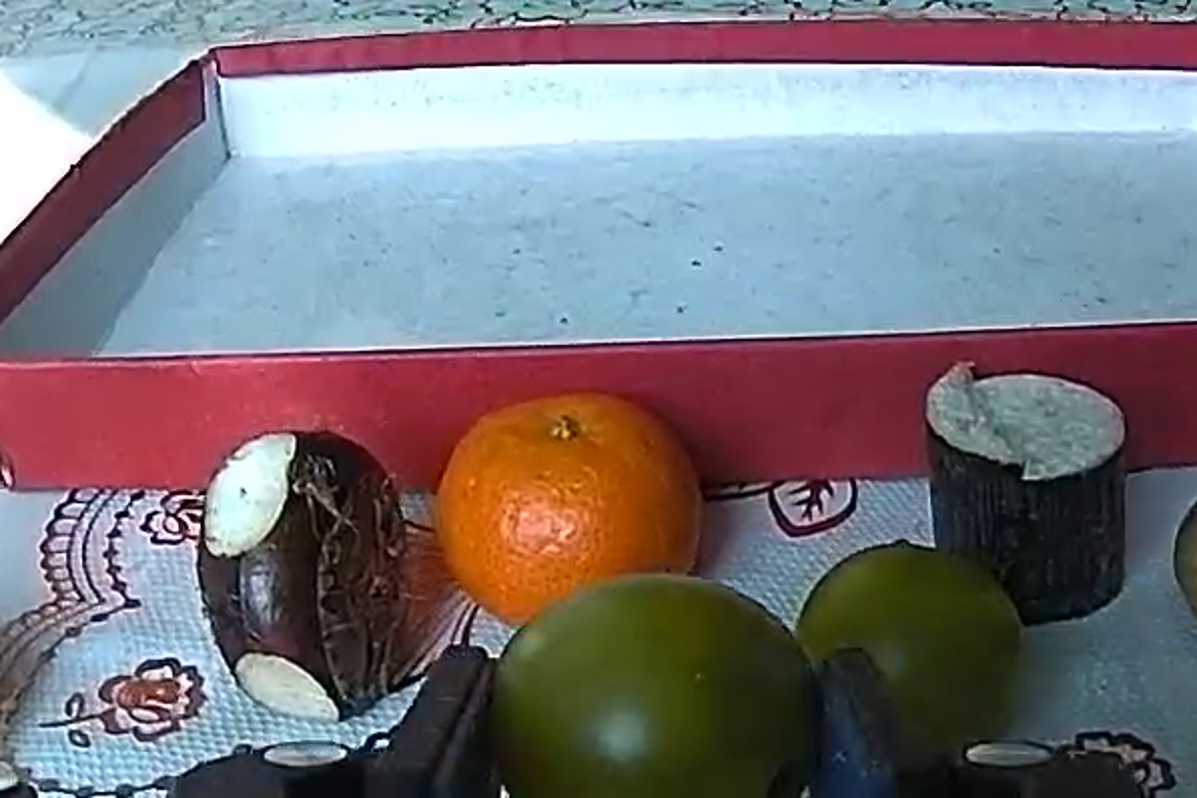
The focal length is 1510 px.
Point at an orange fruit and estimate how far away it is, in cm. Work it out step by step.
Location: (574, 488)
Edge pixels: (438, 539), (686, 459)
Span in the image = √((686 - 438)² + (539 - 459)²) = 261 px
Physical span ≈ 4.2 cm
Depth = focal length × physical span / span in the image = 1510 × 4.2 / 261 = 24.3 cm
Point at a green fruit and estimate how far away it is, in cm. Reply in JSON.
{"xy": [652, 704], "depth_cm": 13.5}
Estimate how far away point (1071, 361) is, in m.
0.259
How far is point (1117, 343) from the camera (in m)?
0.258
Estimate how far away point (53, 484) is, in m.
0.275
